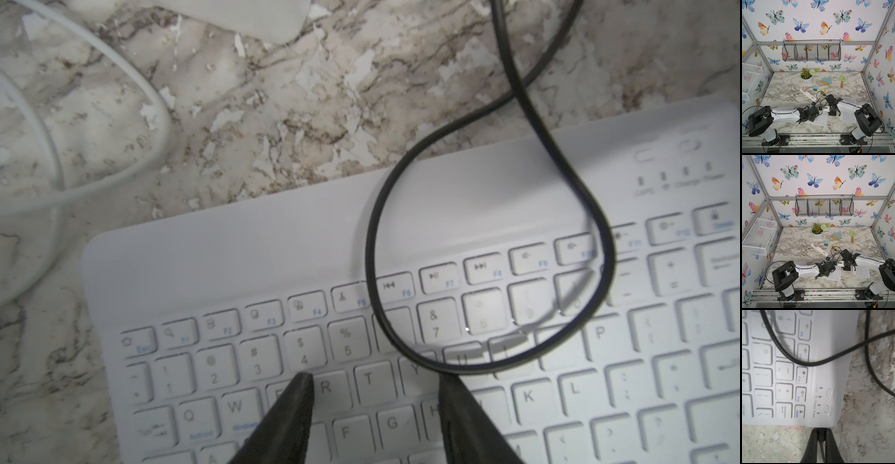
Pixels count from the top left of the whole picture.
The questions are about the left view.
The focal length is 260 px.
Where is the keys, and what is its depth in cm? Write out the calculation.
Location: (368, 379)
Opposite edges: (371, 363), (379, 402)
Span in pixels = sqrt((379 - 371)^2 + (402 - 363)^2) = 40 px
True span ≈ 1.3 cm
Distance from the camera = focal length * true span / span in pixels = 260 * 1.3 / 40 = 8.4 cm
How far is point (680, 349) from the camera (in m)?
0.085
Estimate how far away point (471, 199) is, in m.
0.088
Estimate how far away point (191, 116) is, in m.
0.095
